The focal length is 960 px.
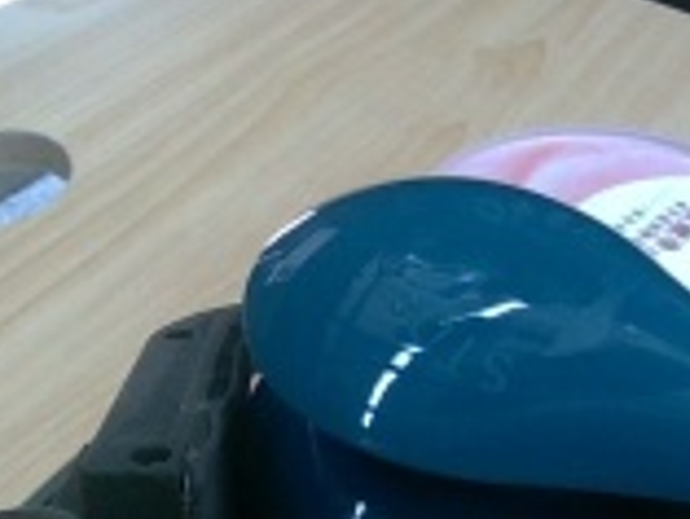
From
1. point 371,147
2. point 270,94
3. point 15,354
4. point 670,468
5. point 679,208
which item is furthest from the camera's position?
point 270,94

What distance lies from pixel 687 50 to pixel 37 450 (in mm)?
297

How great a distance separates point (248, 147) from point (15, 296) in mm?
98

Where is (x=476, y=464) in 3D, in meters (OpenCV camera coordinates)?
(0.011, 0.017, 0.076)

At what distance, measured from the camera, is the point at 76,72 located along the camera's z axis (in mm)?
369

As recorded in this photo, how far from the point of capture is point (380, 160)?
33.4 centimetres

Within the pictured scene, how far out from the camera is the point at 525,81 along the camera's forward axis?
37.3cm

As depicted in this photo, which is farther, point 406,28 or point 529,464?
point 406,28

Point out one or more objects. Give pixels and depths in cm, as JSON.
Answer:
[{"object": "dark blue flip cap", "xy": [507, 376], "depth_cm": 7.7}]

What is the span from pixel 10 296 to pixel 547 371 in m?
0.24

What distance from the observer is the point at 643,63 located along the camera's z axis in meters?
0.39

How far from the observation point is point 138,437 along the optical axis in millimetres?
79

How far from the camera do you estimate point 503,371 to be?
7.7cm

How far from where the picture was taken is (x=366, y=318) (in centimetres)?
8.2

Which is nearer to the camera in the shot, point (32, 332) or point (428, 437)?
point (428, 437)

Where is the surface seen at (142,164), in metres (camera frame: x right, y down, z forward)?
(-0.069, -0.032, 0.329)

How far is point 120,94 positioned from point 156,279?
99 mm

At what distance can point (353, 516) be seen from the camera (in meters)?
0.09
